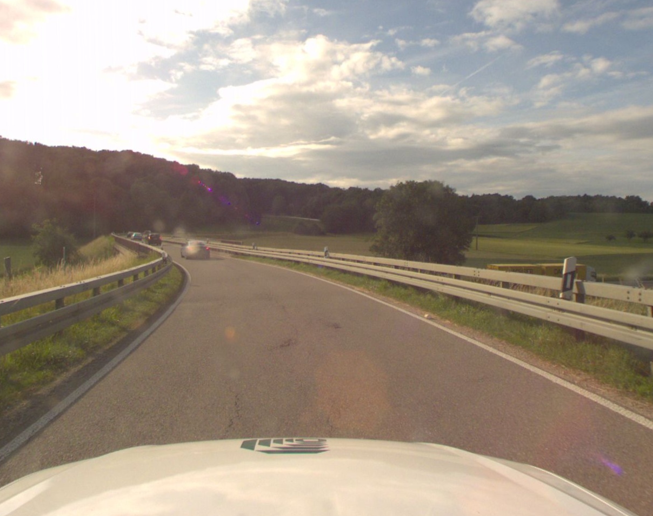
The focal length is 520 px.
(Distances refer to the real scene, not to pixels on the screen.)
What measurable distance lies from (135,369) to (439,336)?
14.6 feet

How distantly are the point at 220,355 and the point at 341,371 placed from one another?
1843 millimetres

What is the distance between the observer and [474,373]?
5943 millimetres

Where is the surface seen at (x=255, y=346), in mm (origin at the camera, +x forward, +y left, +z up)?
(7702, 1061, -1273)

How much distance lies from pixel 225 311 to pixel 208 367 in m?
5.13

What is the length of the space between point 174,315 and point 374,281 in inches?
257

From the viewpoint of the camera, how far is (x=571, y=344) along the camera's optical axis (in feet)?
22.0

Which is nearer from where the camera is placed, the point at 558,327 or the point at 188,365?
the point at 188,365

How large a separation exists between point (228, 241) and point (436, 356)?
44.4m

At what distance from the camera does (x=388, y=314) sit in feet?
34.6

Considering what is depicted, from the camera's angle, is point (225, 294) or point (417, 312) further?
point (225, 294)

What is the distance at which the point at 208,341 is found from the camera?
8.10 m

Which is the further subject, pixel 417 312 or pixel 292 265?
pixel 292 265

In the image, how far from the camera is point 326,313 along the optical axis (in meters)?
10.8

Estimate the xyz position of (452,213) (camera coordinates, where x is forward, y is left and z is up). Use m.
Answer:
(52.84, -12.16, 4.43)

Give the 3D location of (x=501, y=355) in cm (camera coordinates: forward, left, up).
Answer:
(674, -212, -118)

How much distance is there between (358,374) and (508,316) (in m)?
3.82

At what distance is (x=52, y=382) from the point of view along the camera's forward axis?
5.88 metres

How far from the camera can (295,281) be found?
19120mm

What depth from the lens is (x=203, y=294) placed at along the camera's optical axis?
15576mm

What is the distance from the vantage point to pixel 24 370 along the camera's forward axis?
245 inches

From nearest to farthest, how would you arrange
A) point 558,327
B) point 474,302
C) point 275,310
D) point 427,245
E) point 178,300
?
point 558,327
point 474,302
point 275,310
point 178,300
point 427,245

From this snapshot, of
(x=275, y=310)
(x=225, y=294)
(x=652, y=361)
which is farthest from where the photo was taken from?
(x=225, y=294)
